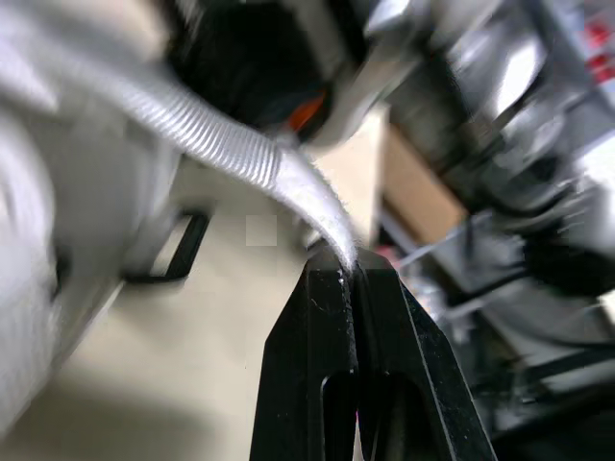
From the lens, pixel (359, 98) is about 12.7 centimeters away.
The nearer to the camera, of pixel (377, 341) and pixel (114, 380), is pixel (377, 341).
As the crow flies, pixel (359, 98) to pixel (114, 380) is 12.2 centimeters.
The estimated depth of pixel (364, 429) from the camera is 6.3 centimeters.
The camera is separated from pixel (427, 331) by 6.6 centimeters.
Checking pixel (402, 351) against pixel (131, 324), the farther from the camera turns out to be pixel (131, 324).
